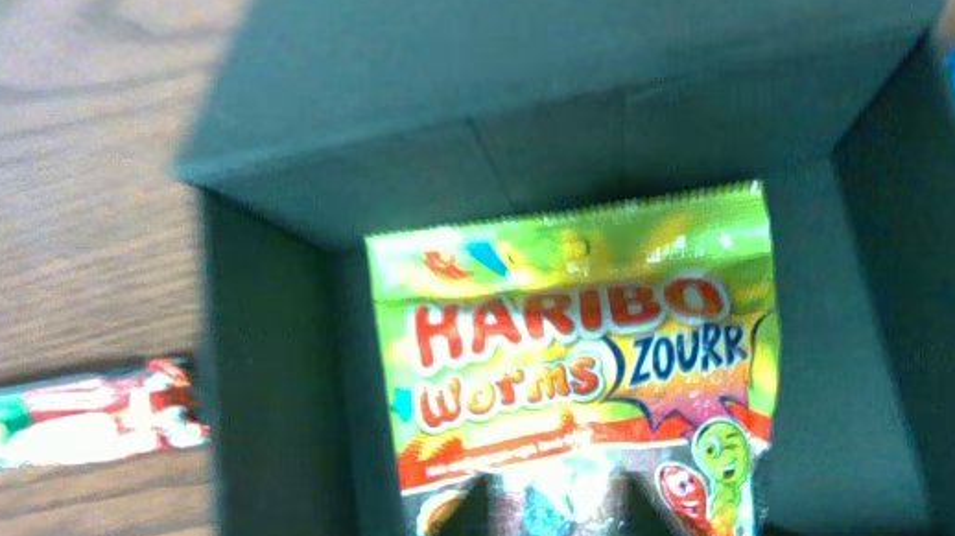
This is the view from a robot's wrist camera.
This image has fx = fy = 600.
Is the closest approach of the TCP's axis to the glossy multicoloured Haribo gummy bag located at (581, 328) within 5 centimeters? Yes
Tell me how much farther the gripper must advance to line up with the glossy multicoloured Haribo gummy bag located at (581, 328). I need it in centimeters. 9.0 centimeters
